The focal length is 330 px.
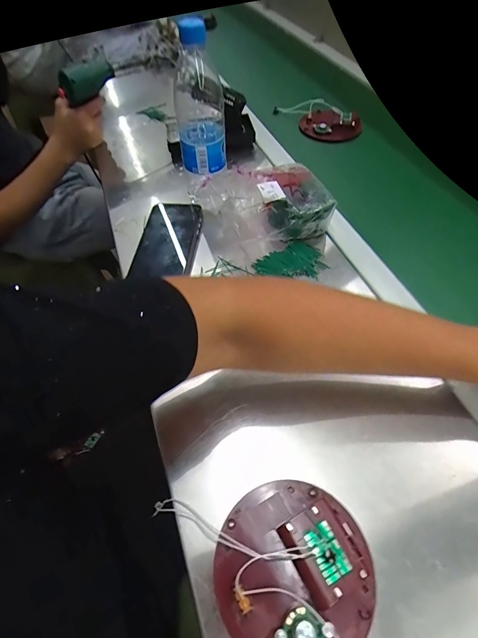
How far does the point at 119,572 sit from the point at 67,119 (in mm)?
669

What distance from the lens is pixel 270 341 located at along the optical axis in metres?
0.29

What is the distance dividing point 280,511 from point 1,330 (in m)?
0.25

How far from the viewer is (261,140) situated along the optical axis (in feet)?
2.04

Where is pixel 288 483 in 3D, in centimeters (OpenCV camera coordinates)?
(4.4, 14.6, 29.4)

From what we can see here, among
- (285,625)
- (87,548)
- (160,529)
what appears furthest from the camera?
(160,529)

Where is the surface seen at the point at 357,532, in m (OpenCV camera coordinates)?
(0.098, 0.176, 0.273)

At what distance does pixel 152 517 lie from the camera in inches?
11.65

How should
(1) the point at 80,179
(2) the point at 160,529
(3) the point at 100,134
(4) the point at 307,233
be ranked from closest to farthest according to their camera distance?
1. (2) the point at 160,529
2. (4) the point at 307,233
3. (3) the point at 100,134
4. (1) the point at 80,179

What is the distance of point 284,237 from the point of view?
47.0 cm

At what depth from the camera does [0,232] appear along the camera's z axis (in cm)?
74.7

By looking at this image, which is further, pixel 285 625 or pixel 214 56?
pixel 214 56

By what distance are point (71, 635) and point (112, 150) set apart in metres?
0.68

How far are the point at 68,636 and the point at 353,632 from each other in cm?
21.5

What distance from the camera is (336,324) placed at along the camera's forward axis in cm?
29.3

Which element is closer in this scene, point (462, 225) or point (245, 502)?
point (245, 502)

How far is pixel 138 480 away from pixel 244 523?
0.10 m

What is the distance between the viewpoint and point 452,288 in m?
0.77

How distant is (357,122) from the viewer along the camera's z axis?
0.64 metres

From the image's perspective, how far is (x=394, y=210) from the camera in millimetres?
783

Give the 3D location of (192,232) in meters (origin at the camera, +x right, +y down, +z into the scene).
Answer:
(-0.068, -0.125, 0.480)

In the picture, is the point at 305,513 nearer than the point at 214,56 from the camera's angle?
Yes

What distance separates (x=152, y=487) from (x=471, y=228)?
2.609 ft
